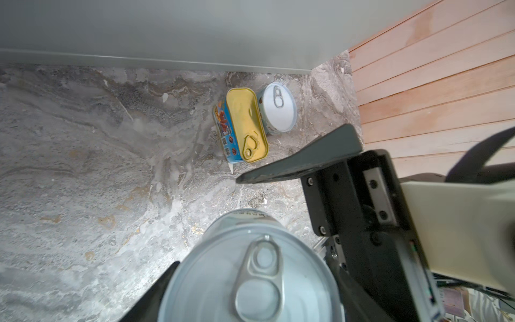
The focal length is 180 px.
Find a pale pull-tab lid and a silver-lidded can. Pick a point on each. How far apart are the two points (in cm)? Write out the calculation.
Pale pull-tab lid: pixel (258, 291), depth: about 7.4 cm
Silver-lidded can: pixel (251, 275), depth: about 7.4 cm
Difference in the image plane: about 0.7 cm
Depth difference = 7.4 - 7.4 = 0.0 cm
Straight-line distance = sqrt(difference in the image plane^2 + depth difference^2) = sqrt(0.7^2 + 0.0^2) = 0.7 cm
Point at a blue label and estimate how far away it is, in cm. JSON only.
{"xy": [220, 112], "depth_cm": 26.3}
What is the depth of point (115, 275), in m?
0.200
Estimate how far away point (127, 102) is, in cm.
21.8
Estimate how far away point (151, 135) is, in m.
0.231
